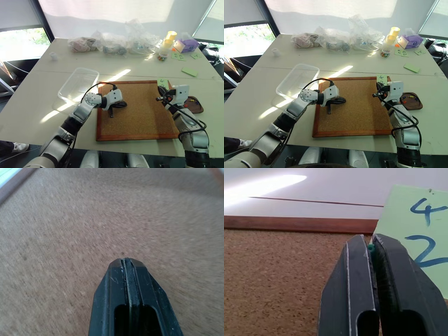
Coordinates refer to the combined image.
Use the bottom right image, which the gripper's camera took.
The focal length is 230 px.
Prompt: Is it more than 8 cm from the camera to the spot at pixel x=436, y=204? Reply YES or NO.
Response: YES

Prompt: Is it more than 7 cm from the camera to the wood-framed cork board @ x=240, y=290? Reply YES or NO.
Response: YES

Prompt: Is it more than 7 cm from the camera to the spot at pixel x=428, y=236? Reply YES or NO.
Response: YES

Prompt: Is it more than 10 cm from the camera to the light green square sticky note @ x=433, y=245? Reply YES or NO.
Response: YES

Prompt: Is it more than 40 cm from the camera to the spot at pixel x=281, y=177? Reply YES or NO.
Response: NO

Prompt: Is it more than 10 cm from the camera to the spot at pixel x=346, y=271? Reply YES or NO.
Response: NO

